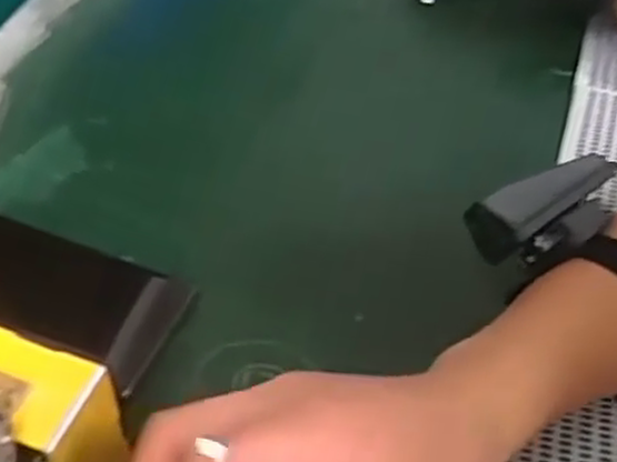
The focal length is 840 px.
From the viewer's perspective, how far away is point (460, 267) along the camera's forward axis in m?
0.454

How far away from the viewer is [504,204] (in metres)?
0.371

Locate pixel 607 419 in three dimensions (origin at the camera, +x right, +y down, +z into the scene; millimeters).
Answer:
(129, 81, 360)

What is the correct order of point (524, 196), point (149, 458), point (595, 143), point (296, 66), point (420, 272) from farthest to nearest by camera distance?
1. point (296, 66)
2. point (595, 143)
3. point (420, 272)
4. point (524, 196)
5. point (149, 458)

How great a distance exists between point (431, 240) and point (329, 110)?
0.517ft

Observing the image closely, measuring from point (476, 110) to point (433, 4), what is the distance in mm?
98

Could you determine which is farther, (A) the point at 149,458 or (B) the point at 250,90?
(B) the point at 250,90

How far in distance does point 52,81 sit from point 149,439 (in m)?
0.326

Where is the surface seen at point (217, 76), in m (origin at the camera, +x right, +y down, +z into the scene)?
(-0.063, -0.108, 0.584)

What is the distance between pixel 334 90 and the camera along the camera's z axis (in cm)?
59.1

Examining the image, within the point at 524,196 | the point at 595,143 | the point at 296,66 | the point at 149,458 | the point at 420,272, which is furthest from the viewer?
the point at 296,66

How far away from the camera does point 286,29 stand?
615 millimetres

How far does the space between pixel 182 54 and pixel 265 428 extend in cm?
37.3

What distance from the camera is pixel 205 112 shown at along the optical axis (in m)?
0.562

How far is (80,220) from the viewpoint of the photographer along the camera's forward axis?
46.9 centimetres

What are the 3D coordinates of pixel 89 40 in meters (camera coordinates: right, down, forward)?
(-0.149, -0.129, 0.572)

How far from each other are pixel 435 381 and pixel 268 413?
0.070 meters

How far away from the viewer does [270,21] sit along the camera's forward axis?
62.0cm

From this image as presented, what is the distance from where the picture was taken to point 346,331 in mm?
437

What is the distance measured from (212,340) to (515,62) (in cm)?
32.1

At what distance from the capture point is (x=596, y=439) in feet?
1.177

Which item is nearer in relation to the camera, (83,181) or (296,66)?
(83,181)

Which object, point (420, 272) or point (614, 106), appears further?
point (614, 106)
